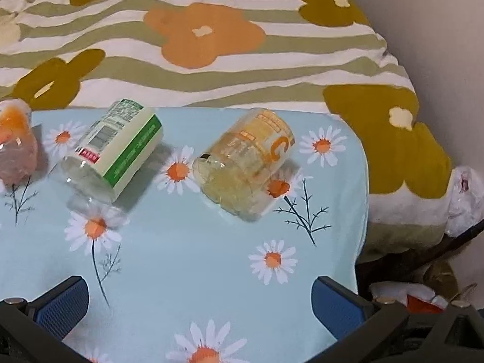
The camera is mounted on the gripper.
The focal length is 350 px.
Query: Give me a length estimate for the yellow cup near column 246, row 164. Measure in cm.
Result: 9.5 cm
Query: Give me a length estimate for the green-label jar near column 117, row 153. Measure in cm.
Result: 9.9 cm
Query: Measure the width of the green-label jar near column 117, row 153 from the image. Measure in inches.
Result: 2.2 in
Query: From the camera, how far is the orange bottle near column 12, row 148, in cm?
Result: 30.6 cm
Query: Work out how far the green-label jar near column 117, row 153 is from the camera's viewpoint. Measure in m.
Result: 0.287 m
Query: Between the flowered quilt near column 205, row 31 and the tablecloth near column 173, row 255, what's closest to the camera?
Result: the tablecloth
